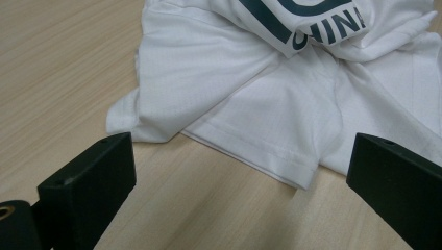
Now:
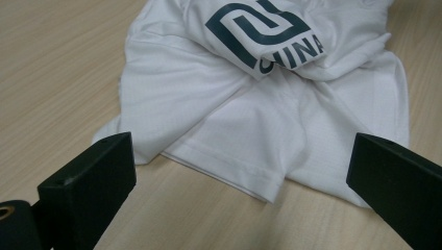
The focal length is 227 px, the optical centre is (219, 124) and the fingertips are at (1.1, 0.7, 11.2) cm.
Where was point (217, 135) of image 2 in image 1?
[243, 114]
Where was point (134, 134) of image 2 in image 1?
[154, 110]
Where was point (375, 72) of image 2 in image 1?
[415, 55]
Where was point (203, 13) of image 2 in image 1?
out of view
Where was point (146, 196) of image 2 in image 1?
[165, 177]
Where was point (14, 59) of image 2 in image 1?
[23, 27]
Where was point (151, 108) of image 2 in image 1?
[172, 82]
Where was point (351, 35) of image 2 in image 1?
[393, 12]
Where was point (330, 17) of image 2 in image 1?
out of view
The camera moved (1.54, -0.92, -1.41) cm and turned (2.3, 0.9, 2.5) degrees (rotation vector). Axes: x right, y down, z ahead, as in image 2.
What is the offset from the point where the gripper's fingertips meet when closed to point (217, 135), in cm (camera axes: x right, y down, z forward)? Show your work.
In image 1: (243, 114)
Lens distortion: small
Corrected for the turn = (243, 114) rotated by (-2.3, -0.9, -2.5) degrees = (239, 122)
Shift in x = 239 - 217 = 22 px
Pixels from centre = 239 - 219 = 20 px
Depth = (focal length * move right - pixels from centre * move ahead) / shift = (227 * 1.54 - 20 * (-1.41)) / 22 = (349.58 - (-28.2)) / 22 = 377.78 / 22 = 17.2 cm
Right of the camera = (x - centre x) * depth / focal length = (217 - 219) * 17.2 / 227 = -0.2 cm
Down from the camera = (y - centre y) * depth / focal length = (135 - 124) * 17.2 / 227 = 0.8 cm
Offset = (right, down, depth) - fingertips = (-0.2, 0.8, 17.2) - (1.1, 0.7, 11.2) = (-1.3, 0.1, 6.0) cm
If I closed now, would that point be between the fingertips? no
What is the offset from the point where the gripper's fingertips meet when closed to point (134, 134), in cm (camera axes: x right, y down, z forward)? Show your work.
In image 1: (154, 110)
Lens distortion: small
Corrected for the turn = (154, 110) rotated by (-2.3, -0.9, -2.5) degrees = (150, 122)
Shift in x = 150 - 134 = 16 px
Pixels from centre = 150 - 219 = -69 px
Depth = (focal length * move right - pixels from centre * move ahead) / shift = (227 * 1.54 - (-69) * (-1.41)) / 16 = (349.58 - 97.29) / 16 = 252.29 / 16 = 15.8 cm
Right of the camera = (x - centre x) * depth / focal length = (134 - 219) * 15.8 / 227 = -5.9 cm
Down from the camera = (y - centre y) * depth / focal length = (134 - 124) * 15.8 / 227 = 0.7 cm
Offset = (right, down, depth) - fingertips = (-5.9, 0.7, 15.8) - (1.1, 0.7, 11.2) = (-7.0, 0.0, 4.6) cm
If I closed now, would that point be between the fingertips? no
